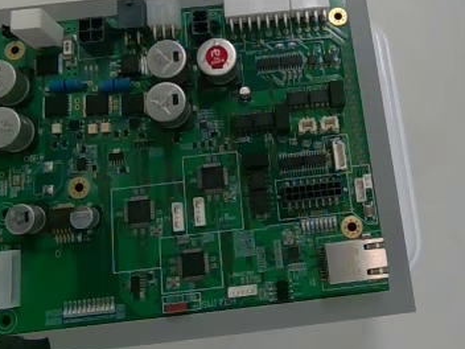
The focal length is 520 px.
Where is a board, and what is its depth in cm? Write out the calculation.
Position in the image: (278, 179)
Edges: (155, 24), (188, 313)
Apparent span = √((188 − 155)² + (313 − 24)²) = 291 px
Physical span ≈ 13.1 cm
Depth = focal length × physical span / apparent span = 520 × 13.1 / 291 = 23.4 cm
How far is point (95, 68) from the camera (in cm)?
24.7
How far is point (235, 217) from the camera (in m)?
0.231
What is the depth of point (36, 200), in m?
0.232
